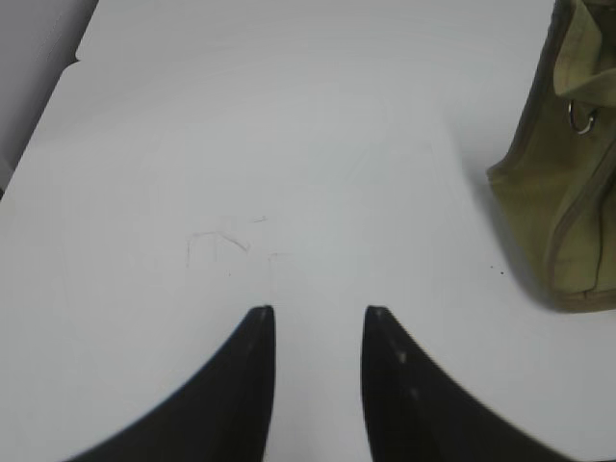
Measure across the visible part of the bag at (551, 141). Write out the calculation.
Actual size ~ 18.6 cm
Opposite edges: (551, 23), (551, 295)
Size in pixels = 295 - 23 = 272 px
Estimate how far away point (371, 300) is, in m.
0.360
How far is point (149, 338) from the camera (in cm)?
34.6
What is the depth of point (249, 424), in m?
0.082
